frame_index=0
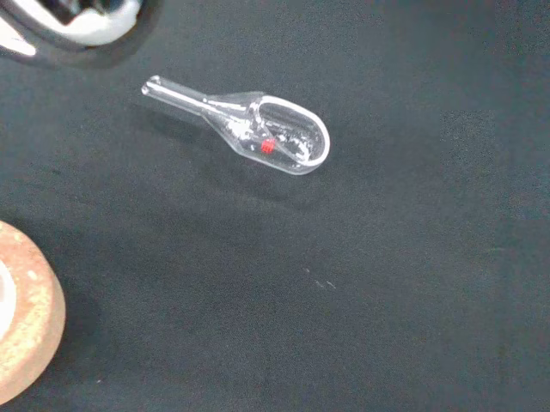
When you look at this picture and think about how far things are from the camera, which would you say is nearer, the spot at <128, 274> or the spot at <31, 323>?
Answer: spot at <31, 323>
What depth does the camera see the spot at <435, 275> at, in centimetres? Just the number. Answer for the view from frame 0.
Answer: 28.8
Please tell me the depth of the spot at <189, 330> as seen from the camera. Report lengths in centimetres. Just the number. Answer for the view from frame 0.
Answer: 25.1
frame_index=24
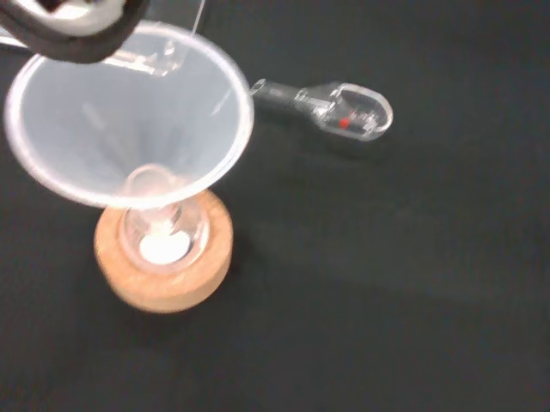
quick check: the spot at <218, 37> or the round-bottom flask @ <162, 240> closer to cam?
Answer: round-bottom flask @ <162, 240>
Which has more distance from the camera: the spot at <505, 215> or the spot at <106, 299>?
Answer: spot at <505, 215>
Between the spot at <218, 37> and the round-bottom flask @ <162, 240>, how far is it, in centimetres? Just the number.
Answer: 20.3
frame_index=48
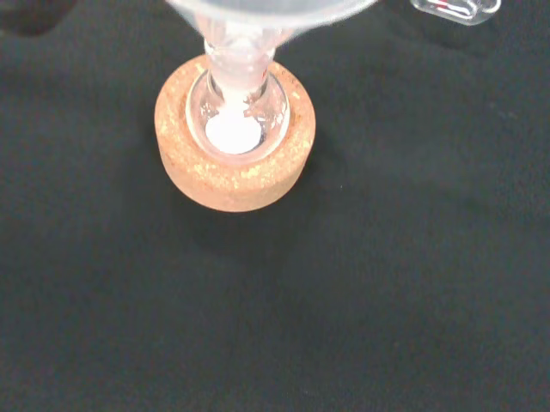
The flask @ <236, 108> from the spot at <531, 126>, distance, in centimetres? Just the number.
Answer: 18.9
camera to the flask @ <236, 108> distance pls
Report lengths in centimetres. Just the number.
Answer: 23.3
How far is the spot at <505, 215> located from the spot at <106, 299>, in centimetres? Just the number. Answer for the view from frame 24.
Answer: 27.7
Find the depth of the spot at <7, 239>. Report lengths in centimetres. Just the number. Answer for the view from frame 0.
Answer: 21.8
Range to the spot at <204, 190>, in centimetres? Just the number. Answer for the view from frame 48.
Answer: 24.8
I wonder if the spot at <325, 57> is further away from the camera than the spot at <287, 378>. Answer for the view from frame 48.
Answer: Yes
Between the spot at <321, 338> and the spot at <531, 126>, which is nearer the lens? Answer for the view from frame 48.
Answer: spot at <321, 338>
